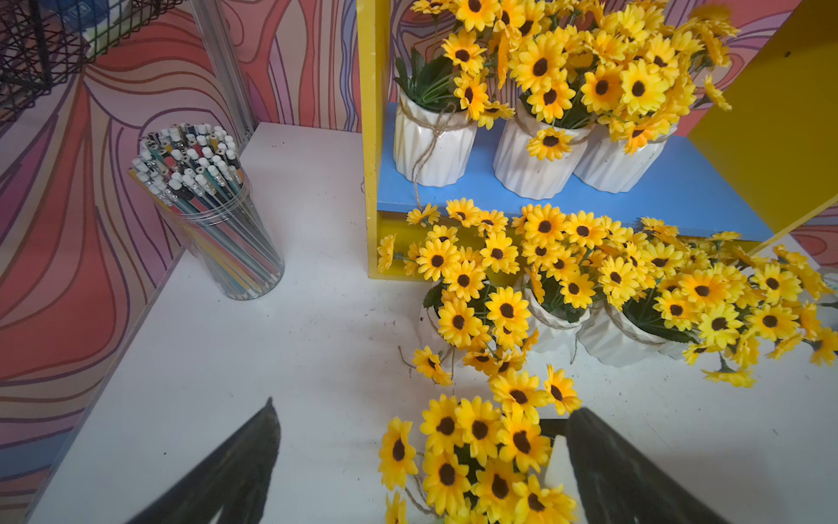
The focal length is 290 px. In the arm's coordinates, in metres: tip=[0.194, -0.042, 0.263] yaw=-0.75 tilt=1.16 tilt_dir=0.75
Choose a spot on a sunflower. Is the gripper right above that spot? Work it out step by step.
Sunflower: pixel (397, 453)
Going straight down, the gripper lands at: (392, 468)
Error right in the picture ≈ 0.002 m
Error up in the picture ≈ 0.008 m
Picture right, in the arm's axes = (cos(yaw), sin(yaw)) = (cos(-0.75), sin(-0.75)) = (0.732, -0.682)
Picture up, in the arm's axes = (-sin(yaw), cos(yaw)) = (0.682, 0.732)
Move = error right × picture right + error up × picture up = 0.002 × (0.732, -0.682) + 0.008 × (0.682, 0.732) = (0.007, 0.004) m
New position = tip + move = (0.194, -0.042) + (0.007, 0.004) = (0.201, -0.038) m
Distance to move = √(0.007² + 0.004²) = 0.008 m
Lined up (within 0.02 m)? 0.008 < 0.02, so yes
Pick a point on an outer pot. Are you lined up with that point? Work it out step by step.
Outer pot: pixel (443, 168)
Going straight down, the gripper lands at: (392, 468)
Error right in the picture ≈ 0.038 m
Error up in the picture ≈ 0.248 m
Picture right, in the arm's axes = (cos(yaw), sin(yaw)) = (cos(-0.75), sin(-0.75)) = (0.732, -0.682)
Picture up, in the arm's axes = (-sin(yaw), cos(yaw)) = (0.682, 0.732)
Move = error right × picture right + error up × picture up = 0.038 × (0.732, -0.682) + 0.248 × (0.682, 0.732) = (0.197, 0.156) m
New position = tip + move = (0.194, -0.042) + (0.197, 0.156) = (0.391, 0.114) m
Distance to move = √(0.197² + 0.156²) = 0.251 m
Lined up (within 0.02 m)? 0.251 ≥ 0.02, so no
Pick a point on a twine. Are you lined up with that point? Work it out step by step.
Twine: pixel (443, 117)
Going straight down, the gripper lands at: (392, 468)
Error right in the picture ≈ 0.026 m
Error up in the picture ≈ 0.248 m
Picture right, in the arm's axes = (cos(yaw), sin(yaw)) = (cos(-0.75), sin(-0.75)) = (0.732, -0.682)
Picture up, in the arm's axes = (-sin(yaw), cos(yaw)) = (0.682, 0.732)
Move = error right × picture right + error up × picture up = 0.026 × (0.732, -0.682) + 0.248 × (0.682, 0.732) = (0.188, 0.164) m
New position = tip + move = (0.194, -0.042) + (0.188, 0.164) = (0.382, 0.122) m
Distance to move = √(0.188² + 0.164²) = 0.249 m
Lined up (within 0.02 m)? 0.249 ≥ 0.02, so no
